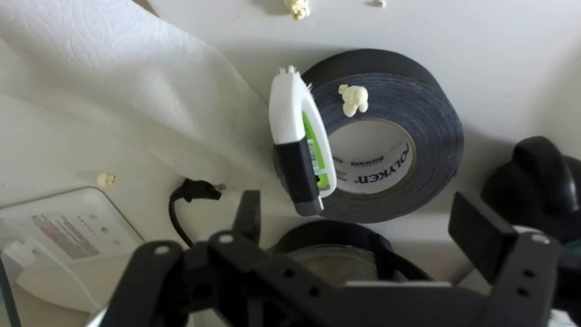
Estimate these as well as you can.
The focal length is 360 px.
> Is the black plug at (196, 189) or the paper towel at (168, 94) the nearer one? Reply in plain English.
Of the black plug at (196, 189) and the paper towel at (168, 94), the one in front from the camera's view is the paper towel.
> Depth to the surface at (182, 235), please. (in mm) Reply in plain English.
Looking through the camera, the surface at (182, 235) is about 455 mm away.
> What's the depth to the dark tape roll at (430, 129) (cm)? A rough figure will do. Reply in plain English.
Along the camera's viewing axis, the dark tape roll at (430, 129) is 28 cm out.
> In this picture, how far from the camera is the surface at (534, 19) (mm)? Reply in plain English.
The surface at (534, 19) is at a depth of 270 mm.
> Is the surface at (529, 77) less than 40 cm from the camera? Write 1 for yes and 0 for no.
1
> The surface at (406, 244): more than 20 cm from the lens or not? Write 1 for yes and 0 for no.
1
